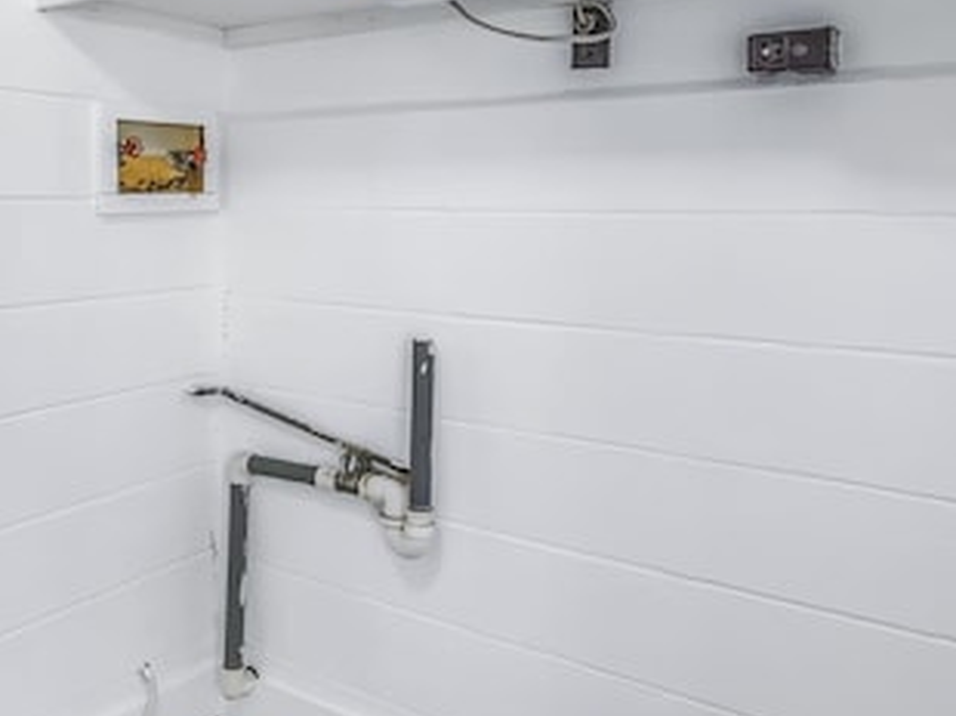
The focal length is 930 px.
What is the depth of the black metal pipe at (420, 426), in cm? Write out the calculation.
Opposite edges: (422, 339), (420, 512)
Actual size ≈ 35.3 cm
Size in pixels = sqrt((422 - 420)^2 + (512 - 339)^2) = 173 px
Depth = focal length * actual size / size in pixels = 930 * 35.3 / 173 = 189.8 cm
